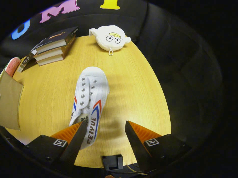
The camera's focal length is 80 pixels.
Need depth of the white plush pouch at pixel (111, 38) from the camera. About 27.5cm.
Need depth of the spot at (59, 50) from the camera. About 23.8cm.
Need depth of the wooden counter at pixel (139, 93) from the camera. About 24.7cm.
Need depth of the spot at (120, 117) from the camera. About 20.3cm.
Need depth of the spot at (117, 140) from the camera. About 17.0cm.
